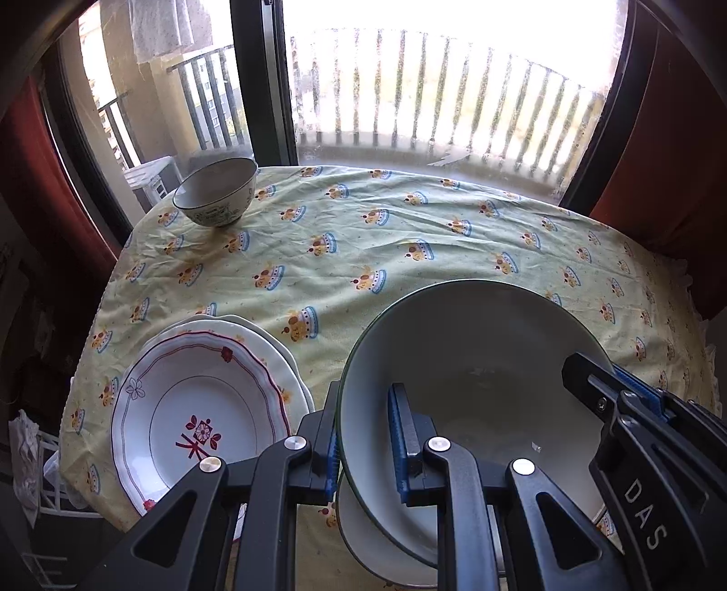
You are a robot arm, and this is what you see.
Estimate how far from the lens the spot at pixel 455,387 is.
123 mm.
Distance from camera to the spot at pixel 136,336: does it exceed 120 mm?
Yep.
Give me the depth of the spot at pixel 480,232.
354 mm.
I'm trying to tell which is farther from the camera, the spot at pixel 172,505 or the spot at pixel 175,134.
The spot at pixel 175,134.
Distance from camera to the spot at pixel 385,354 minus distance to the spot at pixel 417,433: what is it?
29 mm.
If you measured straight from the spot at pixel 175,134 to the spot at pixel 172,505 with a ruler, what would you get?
2661 mm.
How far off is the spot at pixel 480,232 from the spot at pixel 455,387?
298 mm.
